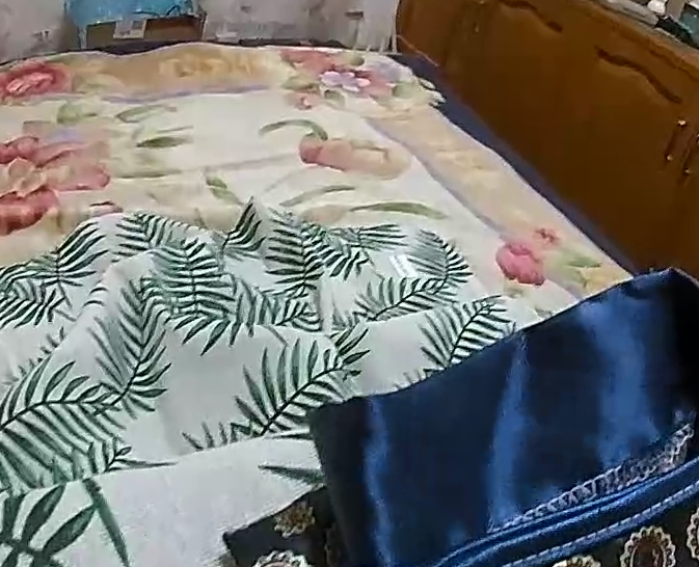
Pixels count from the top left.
foreground pick, the surface at (610,25) vs the bed located at (111,167): The bed located at (111,167).
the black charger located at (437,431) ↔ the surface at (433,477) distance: Not in this picture.
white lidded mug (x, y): White lidded mug not found.
pixel of the floral blanket: (27,187)
farther of the wooden cabinet located at (681,115) and the surface at (384,462): The wooden cabinet located at (681,115).
